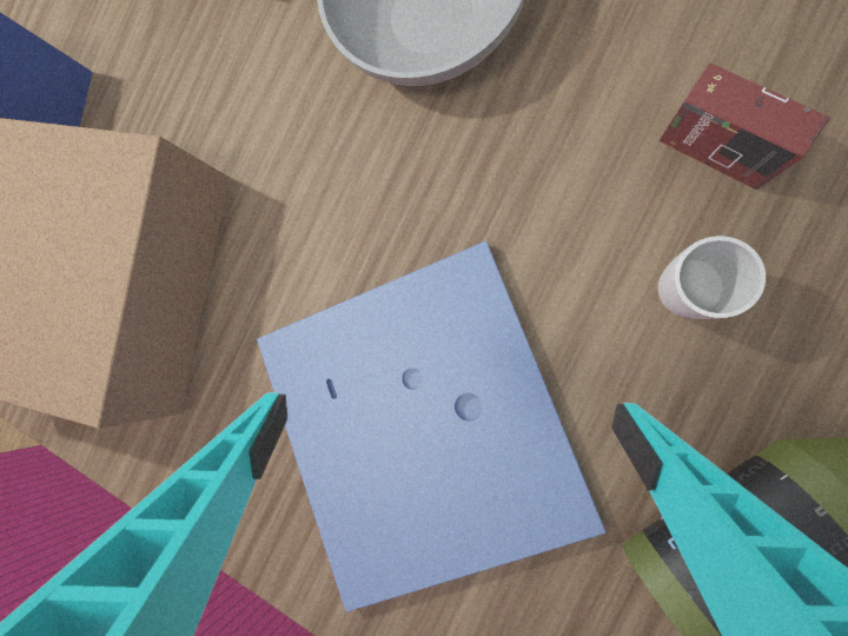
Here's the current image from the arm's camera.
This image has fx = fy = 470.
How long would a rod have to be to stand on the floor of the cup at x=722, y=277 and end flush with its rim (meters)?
0.043
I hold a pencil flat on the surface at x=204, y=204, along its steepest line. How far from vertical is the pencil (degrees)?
0
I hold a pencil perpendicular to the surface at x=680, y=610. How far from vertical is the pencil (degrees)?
12
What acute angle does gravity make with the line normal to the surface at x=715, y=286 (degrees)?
1
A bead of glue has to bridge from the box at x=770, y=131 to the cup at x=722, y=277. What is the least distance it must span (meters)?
0.051
